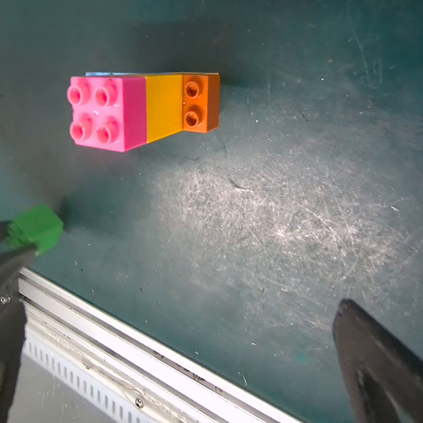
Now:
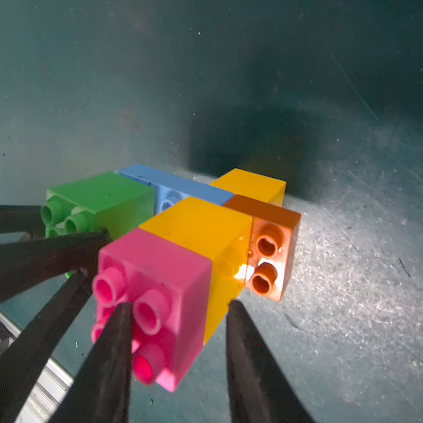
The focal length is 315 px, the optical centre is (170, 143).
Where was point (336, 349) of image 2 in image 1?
[268, 196]
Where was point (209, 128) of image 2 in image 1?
[159, 45]
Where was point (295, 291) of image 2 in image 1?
[234, 158]
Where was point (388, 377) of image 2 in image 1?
[304, 204]
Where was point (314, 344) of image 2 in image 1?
[253, 197]
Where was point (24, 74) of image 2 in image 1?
[9, 36]
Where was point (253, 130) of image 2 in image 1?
[190, 38]
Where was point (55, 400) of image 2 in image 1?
[63, 319]
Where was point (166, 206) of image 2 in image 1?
hidden
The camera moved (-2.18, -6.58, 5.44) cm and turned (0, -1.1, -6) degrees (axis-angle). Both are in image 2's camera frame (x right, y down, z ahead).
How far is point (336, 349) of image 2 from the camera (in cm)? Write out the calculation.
In image 1: (268, 196)
Lens distortion: small, but non-square pixels can throw off triangulation
Depth ≈ 17.9 cm
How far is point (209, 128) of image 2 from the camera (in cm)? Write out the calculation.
In image 1: (159, 45)
Lens distortion: small, but non-square pixels can throw off triangulation
Depth ≈ 20.1 cm
